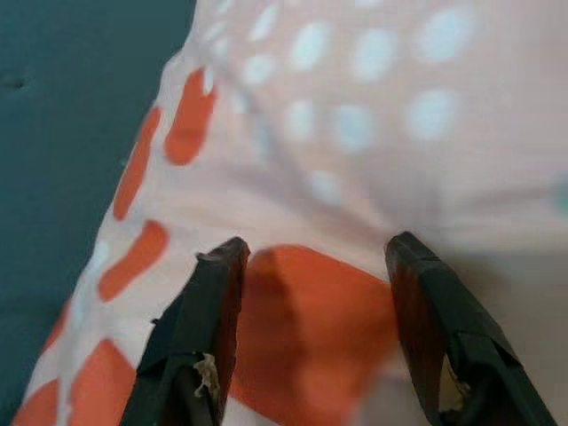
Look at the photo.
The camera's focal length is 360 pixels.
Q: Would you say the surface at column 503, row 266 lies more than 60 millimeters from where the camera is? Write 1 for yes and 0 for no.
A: 1
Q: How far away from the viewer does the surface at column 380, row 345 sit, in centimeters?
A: 9.8 centimeters.
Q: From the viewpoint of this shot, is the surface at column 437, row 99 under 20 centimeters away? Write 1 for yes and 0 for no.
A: 1
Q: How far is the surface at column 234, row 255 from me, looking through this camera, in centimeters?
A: 9.6 centimeters.
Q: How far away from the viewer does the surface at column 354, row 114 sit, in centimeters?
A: 10.2 centimeters.
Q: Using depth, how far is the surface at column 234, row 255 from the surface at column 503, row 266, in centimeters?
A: 6.6 centimeters.
